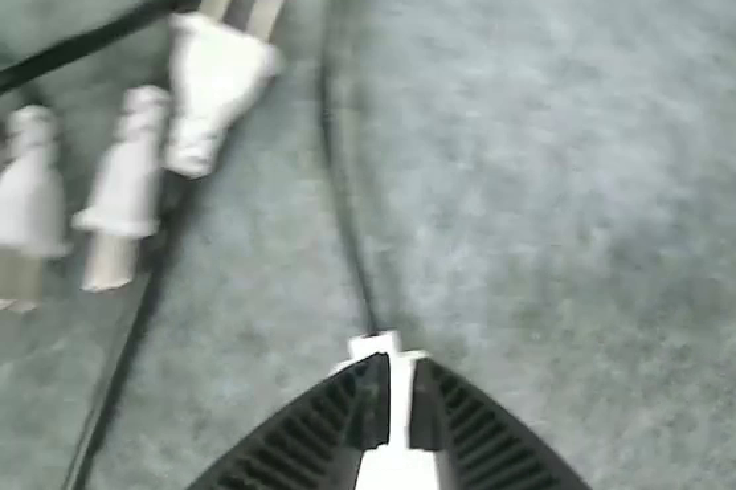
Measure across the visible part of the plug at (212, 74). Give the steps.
Actual size ≈ 2.9 cm
Opposite edges: (170, 72), (269, 78)
Size in pixels = √((269 - 170)² + (78 - 72)²) = 99 px
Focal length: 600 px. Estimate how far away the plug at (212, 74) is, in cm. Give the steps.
Depth = focal length · actual size / size in pixels = 600 · 2.9 / 99 = 17.6 cm
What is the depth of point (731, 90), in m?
0.174
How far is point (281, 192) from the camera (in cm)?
17.6
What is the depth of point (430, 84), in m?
0.177
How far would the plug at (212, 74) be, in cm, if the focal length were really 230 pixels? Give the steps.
Depth = focal length · actual size / size in pixels = 230 · 2.9 / 99 = 6.7 cm
